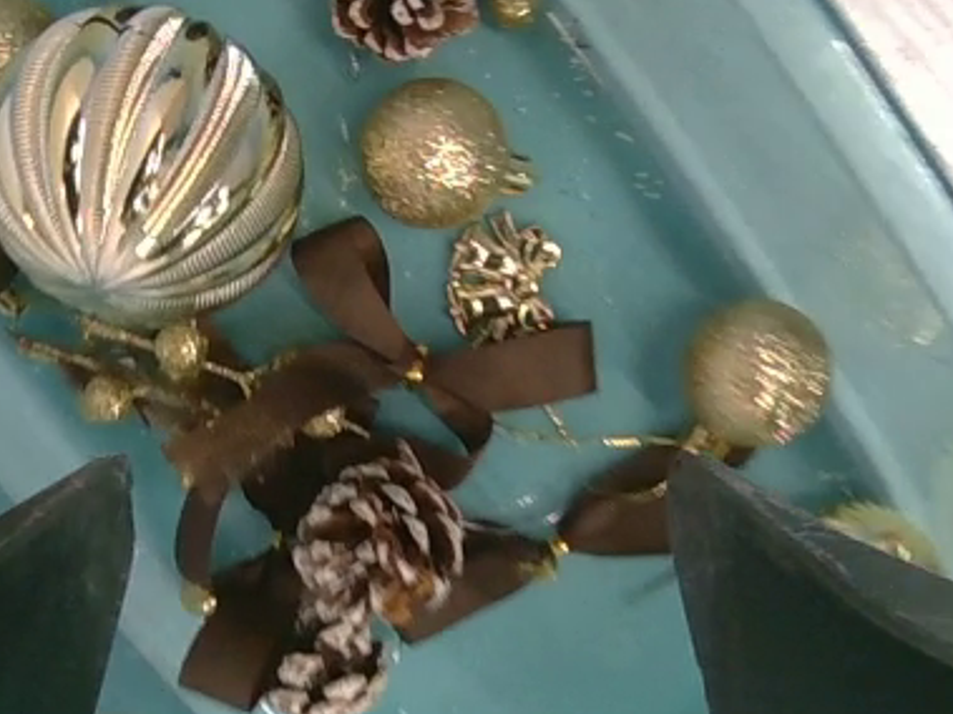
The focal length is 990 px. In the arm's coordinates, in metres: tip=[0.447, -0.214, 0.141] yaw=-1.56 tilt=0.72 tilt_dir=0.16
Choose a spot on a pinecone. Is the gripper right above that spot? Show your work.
Pinecone: at (373, 539)
Spot straight below the gripper: (460, 347)
Gap right in the picture ≈ -0.021 m
Gap up in the picture ≈ -0.047 m
Picture right, in the arm's axes = (cos(yaw), sin(yaw)) = (cos(-1.56), sin(-1.56)) = (0.011, -1.000)
Picture up, in the arm's axes = (-sin(yaw), cos(yaw)) = (1.000, 0.011)
Move = gap right × picture right + gap up × picture up = -0.021 × (0.011, -1.000) + (-0.047) × (1.000, 0.011) = (-0.047, 0.020) m
Target = tip + move = (0.447, -0.214) + (-0.047, 0.020) = (0.400, -0.194) m
Distance to move = √((-0.047)² + 0.020²) = 0.051 m
Lined up (within 0.02 m)? 0.051 ≥ 0.02, so no
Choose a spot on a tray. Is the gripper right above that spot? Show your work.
Tray: at (655, 99)
Spot straight below the gripper: (460, 347)
Gap right in the picture ≈ 0.051 m
Gap up in the picture ≈ 0.065 m
Picture right, in the arm's axes = (cos(yaw), sin(yaw)) = (cos(-1.56), sin(-1.56)) = (0.011, -1.000)
Picture up, in the arm's axes = (-sin(yaw), cos(yaw)) = (1.000, 0.011)
Move = gap right × picture right + gap up × picture up = 0.051 × (0.011, -1.000) + 0.065 × (1.000, 0.011) = (0.066, -0.050) m
Target = tip + move = (0.447, -0.214) + (0.066, -0.050) = (0.513, -0.264) m
Distance to move = √(0.066² + (-0.050)²) = 0.083 m
Lined up (within 0.02 m)? 0.083 ≥ 0.02, so no
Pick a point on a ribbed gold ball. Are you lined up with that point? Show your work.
Ribbed gold ball: at (139, 162)
Spot straight below the gripper: (460, 347)
Gap right in the picture ≈ -0.065 m
Gap up in the picture ≈ 0.049 m
Picture right, in the arm's axes = (cos(yaw), sin(yaw)) = (cos(-1.56), sin(-1.56)) = (0.011, -1.000)
Picture up, in the arm's axes = (-sin(yaw), cos(yaw)) = (1.000, 0.011)
Move = gap right × picture right + gap up × picture up = -0.065 × (0.011, -1.000) + 0.049 × (1.000, 0.011) = (0.048, 0.066) m
Target = tip + move = (0.447, -0.214) + (0.048, 0.066) = (0.495, -0.148) m
Distance to move = √(0.048² + 0.066²) = 0.082 m
Lined up (within 0.02 m)? 0.082 ≥ 0.02, so no
